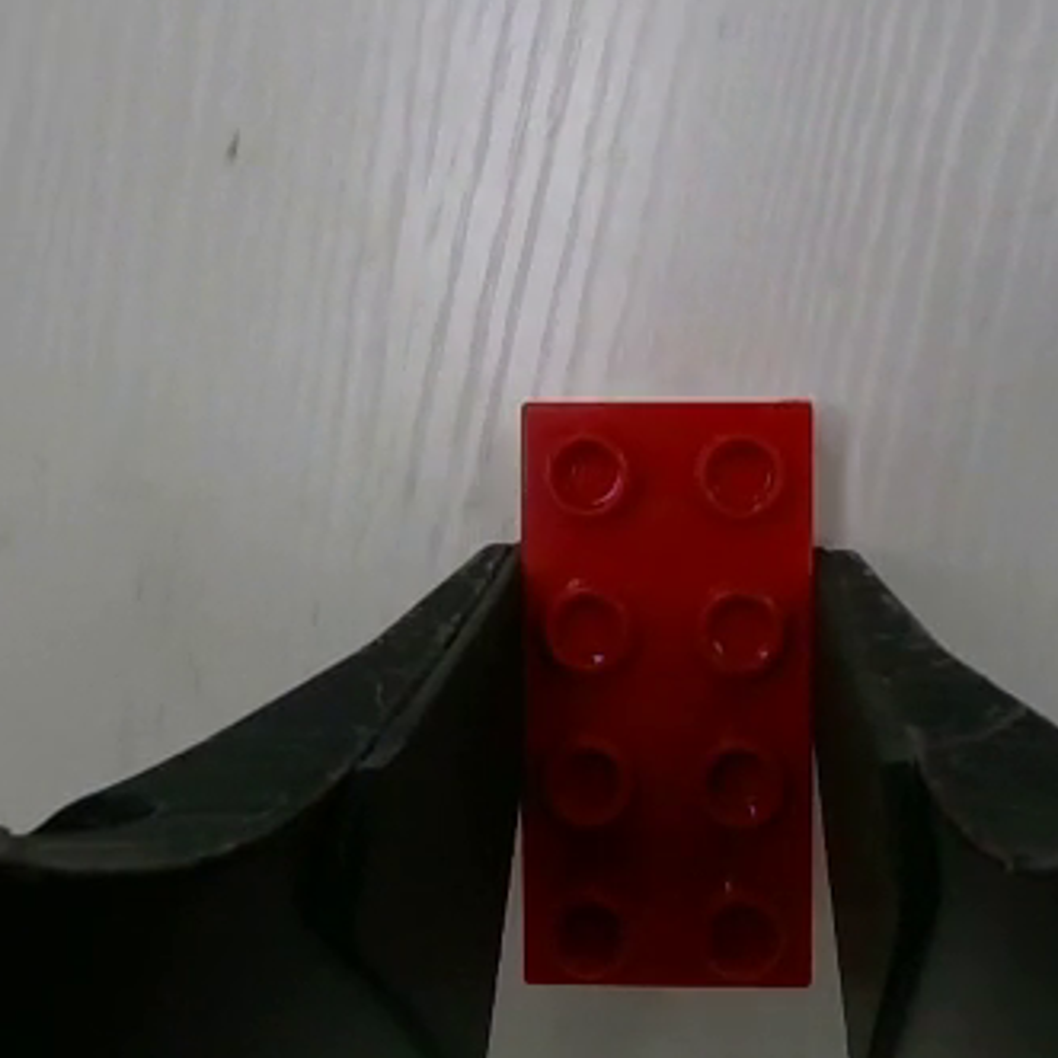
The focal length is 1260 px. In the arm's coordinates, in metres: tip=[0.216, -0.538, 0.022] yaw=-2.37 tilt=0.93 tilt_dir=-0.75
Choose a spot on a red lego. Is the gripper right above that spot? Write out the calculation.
Red lego: pixel (666, 509)
Spot straight below the gripper: (666, 576)
Gap right in the image ≈ 0.001 m
Gap up in the image ≈ 0.009 m
Image right, in the arm's axes = (cos(yaw), sin(yaw)) = (cos(-2.37), sin(-2.37)) = (-0.717, -0.697)
Image up, in the arm's axes = (-sin(yaw), cos(yaw)) = (0.697, -0.717)
Move = gap right × image right + gap up × image up = 0.001 × (-0.717, -0.697) + 0.009 × (0.697, -0.717) = (0.006, -0.007) m
Goal = tip + move = (0.216, -0.538) + (0.006, -0.007) = (0.222, -0.545) m
Distance to move = √(0.006² + (-0.007)²) = 0.009 m
Lined up (within 0.02 m)? 0.009 < 0.02, so yes
